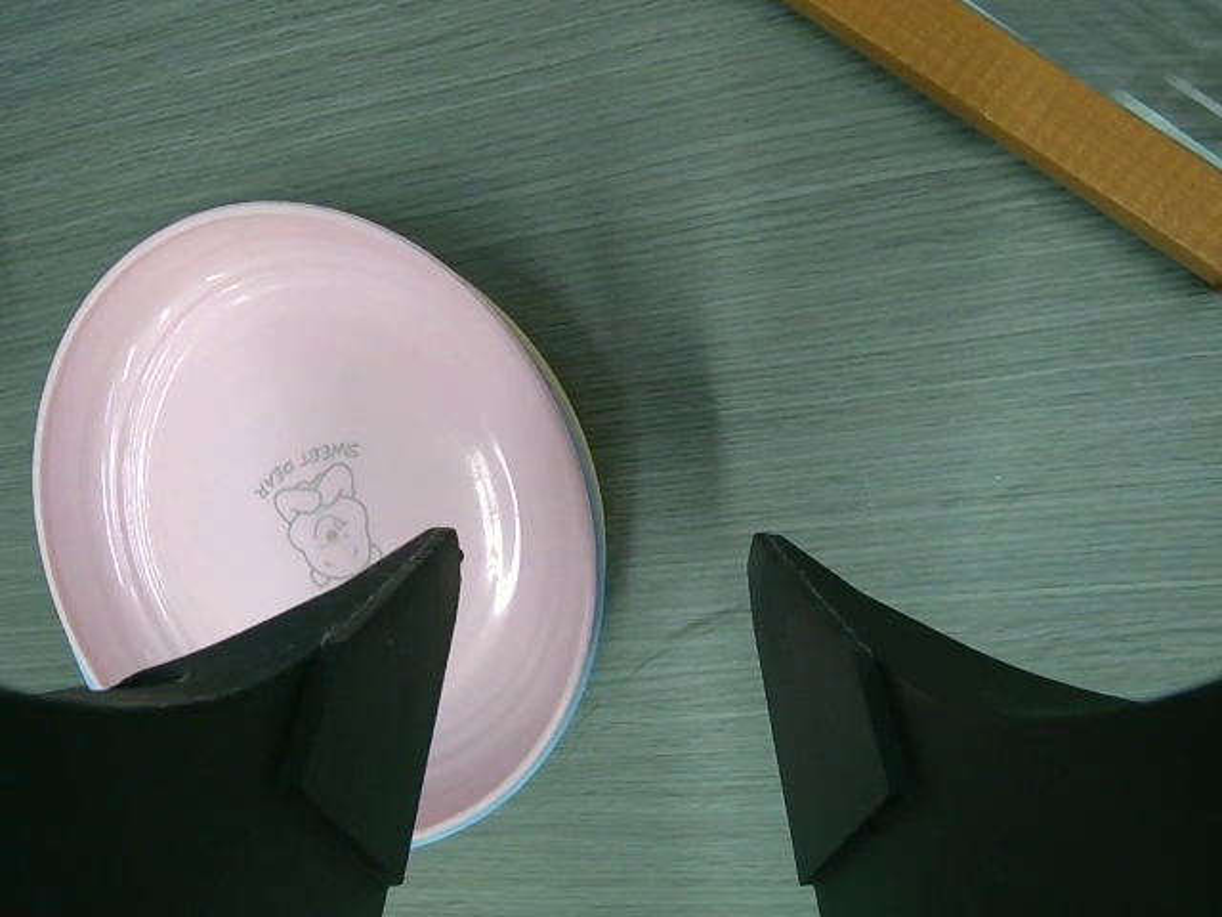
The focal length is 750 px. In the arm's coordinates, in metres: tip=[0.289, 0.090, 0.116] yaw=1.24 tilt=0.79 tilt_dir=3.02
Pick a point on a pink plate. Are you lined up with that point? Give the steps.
Pink plate: at (281, 396)
Spot straight below the gripper: (667, 482)
Offset right in the picture: about -0.120 m
Offset up in the picture: about 0.027 m
Picture right, in the arm's axes = (cos(yaw), sin(yaw)) = (cos(1.24), sin(1.24)) = (0.325, 0.946)
Picture up, in the arm's axes = (-sin(yaw), cos(yaw)) = (-0.946, 0.325)
Move = offset right * picture right + offset up * picture up = -0.120 * (0.325, 0.946) + 0.027 * (-0.946, 0.325) = (-0.065, -0.105) m
Goal = tip + move = (0.289, 0.090) + (-0.065, -0.105) = (0.224, -0.015) m
Length of the move = sqrt((-0.065)^2 + (-0.105)^2) = 0.123 m
Lined up (within 0.02 m)? 0.123 >= 0.02, so no
